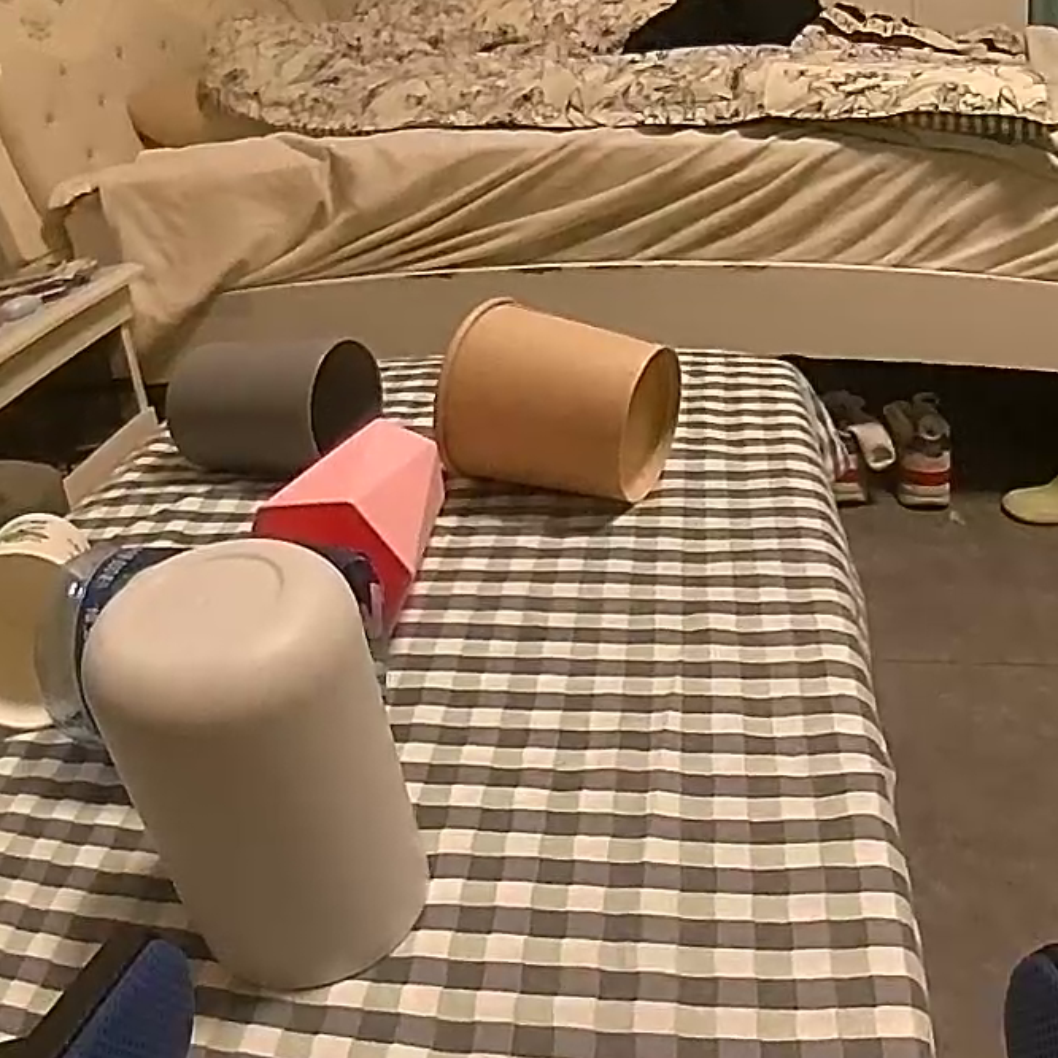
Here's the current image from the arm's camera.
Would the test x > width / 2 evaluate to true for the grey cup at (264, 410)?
No.
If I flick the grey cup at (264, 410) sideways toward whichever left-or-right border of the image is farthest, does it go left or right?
Right.
